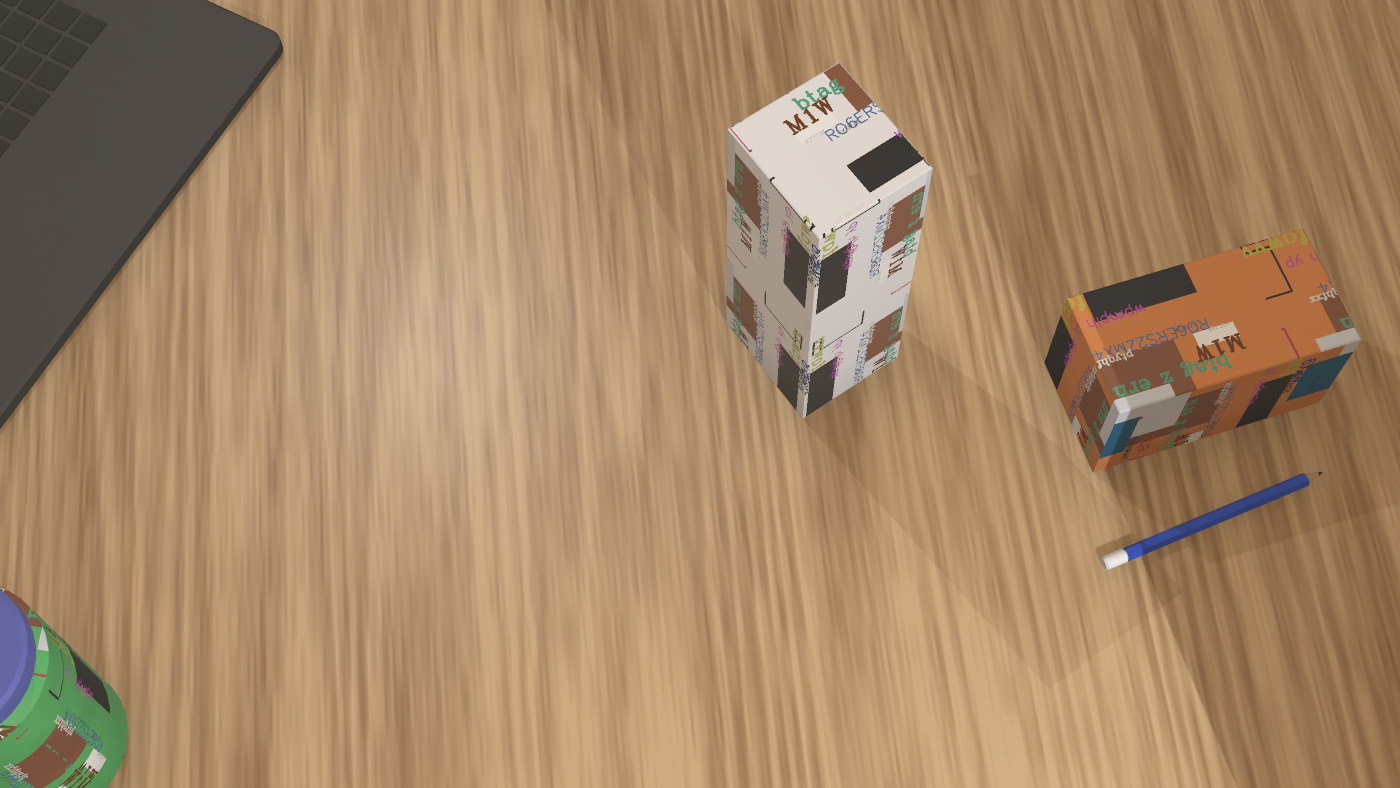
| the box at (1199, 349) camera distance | 96 cm |
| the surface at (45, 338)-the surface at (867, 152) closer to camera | The surface at (867, 152) |
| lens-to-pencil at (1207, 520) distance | 100 cm |
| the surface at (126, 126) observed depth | 110 cm |
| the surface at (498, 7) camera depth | 115 cm |
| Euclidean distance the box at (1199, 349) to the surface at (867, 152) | 22 cm |
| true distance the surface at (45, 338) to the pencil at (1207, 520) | 63 cm |
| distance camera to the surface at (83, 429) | 103 cm |
